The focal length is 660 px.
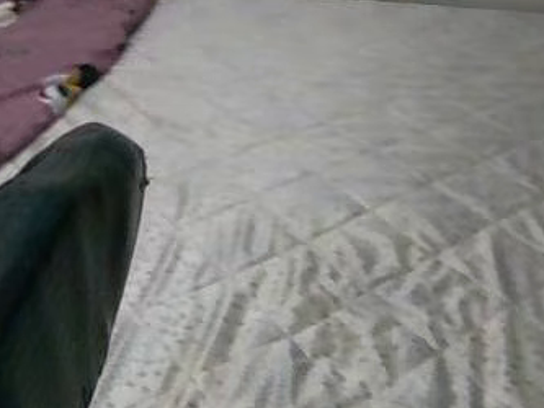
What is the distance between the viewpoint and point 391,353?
1.938 ft

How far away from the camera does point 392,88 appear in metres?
1.00

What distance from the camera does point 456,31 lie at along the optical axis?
1.19 m

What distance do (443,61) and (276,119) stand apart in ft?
1.14

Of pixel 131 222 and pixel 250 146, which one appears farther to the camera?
pixel 250 146

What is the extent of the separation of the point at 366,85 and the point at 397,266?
1.344 ft

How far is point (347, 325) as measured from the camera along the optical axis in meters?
0.62

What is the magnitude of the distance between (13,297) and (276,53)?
1082mm

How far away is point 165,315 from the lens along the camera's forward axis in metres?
0.63

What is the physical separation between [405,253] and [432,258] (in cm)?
2.7

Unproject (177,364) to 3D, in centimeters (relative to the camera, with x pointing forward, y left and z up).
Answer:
(58.2, 8.0, -13.4)

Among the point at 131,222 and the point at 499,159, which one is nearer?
the point at 131,222

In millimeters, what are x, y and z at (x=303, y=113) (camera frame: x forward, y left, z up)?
(940, -43, 129)

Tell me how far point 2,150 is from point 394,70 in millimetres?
590

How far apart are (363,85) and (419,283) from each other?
17.07 inches

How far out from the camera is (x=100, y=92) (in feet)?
3.27

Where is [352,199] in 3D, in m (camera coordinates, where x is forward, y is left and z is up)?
(0.772, -0.092, 0.005)

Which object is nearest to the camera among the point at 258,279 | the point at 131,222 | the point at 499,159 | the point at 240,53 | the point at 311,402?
the point at 131,222

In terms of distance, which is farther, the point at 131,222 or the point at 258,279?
the point at 258,279

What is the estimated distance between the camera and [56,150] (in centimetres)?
8.8

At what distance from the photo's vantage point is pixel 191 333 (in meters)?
0.61

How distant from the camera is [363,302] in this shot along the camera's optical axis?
0.64 meters

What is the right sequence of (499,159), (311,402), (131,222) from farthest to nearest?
1. (499,159)
2. (311,402)
3. (131,222)
